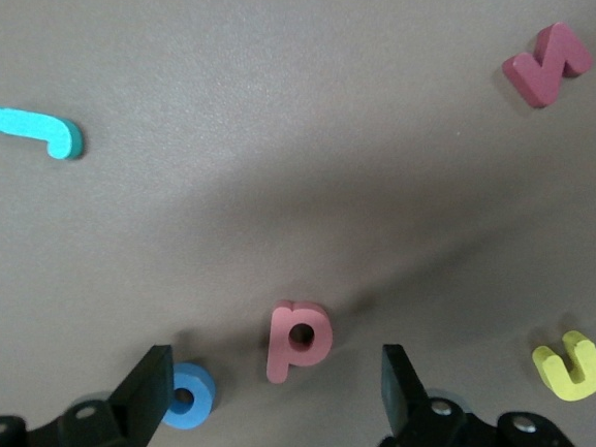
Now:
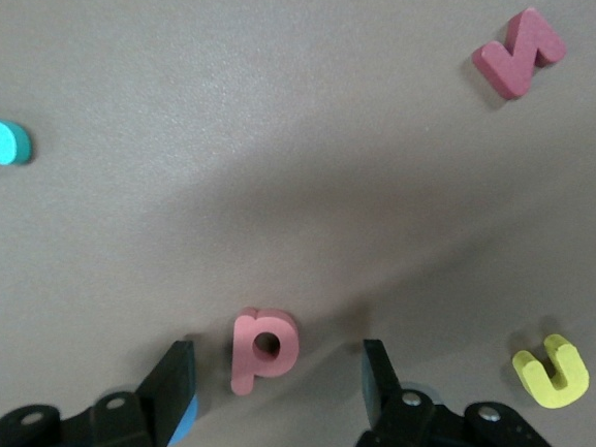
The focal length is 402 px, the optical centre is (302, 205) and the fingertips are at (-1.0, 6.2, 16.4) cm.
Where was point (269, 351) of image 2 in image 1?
[302, 342]
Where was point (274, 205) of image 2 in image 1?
[312, 202]
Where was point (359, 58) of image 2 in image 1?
[397, 65]
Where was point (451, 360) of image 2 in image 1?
[474, 354]
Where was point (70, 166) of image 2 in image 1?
[119, 162]
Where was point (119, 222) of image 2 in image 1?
[163, 216]
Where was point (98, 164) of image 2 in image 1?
[145, 160]
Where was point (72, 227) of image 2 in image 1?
[118, 220]
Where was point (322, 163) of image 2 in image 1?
[359, 164]
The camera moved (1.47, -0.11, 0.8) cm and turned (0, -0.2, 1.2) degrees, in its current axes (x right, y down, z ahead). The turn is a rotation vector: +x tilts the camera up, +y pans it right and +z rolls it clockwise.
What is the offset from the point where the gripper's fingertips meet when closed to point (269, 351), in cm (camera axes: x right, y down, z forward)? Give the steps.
Same point in image 1: (302, 342)
Lens distortion: small
With the camera's turn undone = (302, 342) rotated by (0, 0.2, -1.2) degrees = (306, 342)
Shift in x = 306 - 269 = 37 px
Pixels from centre = 306 - 302 = 4 px
Depth = (focal length · move right - pixels from centre · move ahead) / shift = (402 · 1.47 - 4 · 0.8) / 37 = (590.94 - 3.2) / 37 = 587.74 / 37 = 15.9 cm
Right of the camera = (x - centre x) · depth / focal length = (269 - 302) · 15.9 / 402 = -1.3 cm
Down from the camera = (y - centre y) · depth / focal length = (351 - 205) · 15.9 / 402 = 5.8 cm
Offset = (right, down, depth) - fingertips = (-1.3, 5.8, 15.9) - (-1.0, 6.2, 16.4) = (-0.3, -0.4, -0.5) cm
Between the fingers? yes
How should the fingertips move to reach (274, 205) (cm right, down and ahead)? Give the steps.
Same point in image 1: (312, 202)
Lens distortion: small
With the camera's turn undone = (312, 202) rotated by (0, 0.2, -1.2) degrees = (313, 202)
Shift in x = 313 - 274 = 39 px
Pixels from centre = 313 - 302 = 11 px
Depth = (focal length · move right - pixels from centre · move ahead) / shift = (402 · 1.47 - 11 · 0.8) / 39 = (590.94 - 8.8) / 39 = 582.14 / 39 = 14.9 cm
Right of the camera = (x - centre x) · depth / focal length = (274 - 302) · 14.9 / 402 = -1.0 cm
Down from the camera = (y - centre y) · depth / focal length = (205 - 205) · 14.9 / 402 = 0.0 cm
Offset = (right, down, depth) - fingertips = (-1.0, 0.0, 14.9) - (-1.0, 6.2, 16.4) = (0.0, -6.2, -1.5) cm
Between the fingers? no
